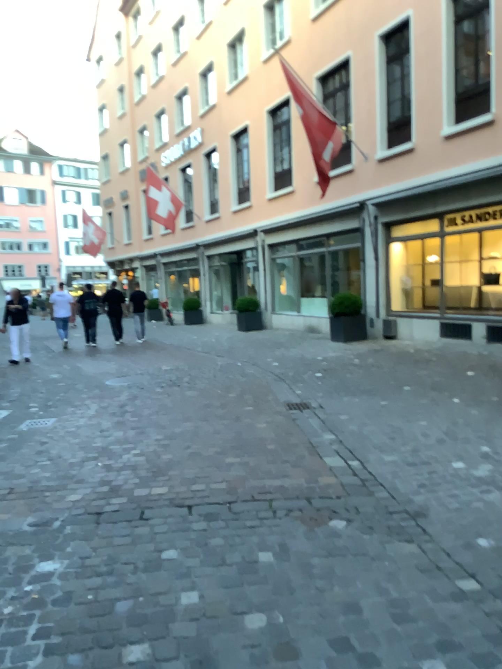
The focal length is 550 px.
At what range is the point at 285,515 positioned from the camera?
10.4 ft

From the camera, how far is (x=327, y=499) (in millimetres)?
3412

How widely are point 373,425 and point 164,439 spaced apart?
72.9 inches

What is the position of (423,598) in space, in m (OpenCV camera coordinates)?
(0.73, 1.14, 2.31)

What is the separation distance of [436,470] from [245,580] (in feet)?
6.23

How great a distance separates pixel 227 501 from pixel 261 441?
1.27m

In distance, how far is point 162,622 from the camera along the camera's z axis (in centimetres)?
216

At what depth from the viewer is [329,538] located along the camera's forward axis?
288 cm

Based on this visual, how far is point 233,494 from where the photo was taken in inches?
138

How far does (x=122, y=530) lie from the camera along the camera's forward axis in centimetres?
301

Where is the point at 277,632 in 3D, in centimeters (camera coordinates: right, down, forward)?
(10, 116, 209)

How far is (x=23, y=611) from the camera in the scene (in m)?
2.27

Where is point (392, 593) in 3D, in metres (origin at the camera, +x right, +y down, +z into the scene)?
(0.61, 1.14, 2.35)

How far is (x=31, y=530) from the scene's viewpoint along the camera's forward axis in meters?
3.12

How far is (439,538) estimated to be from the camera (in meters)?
2.84
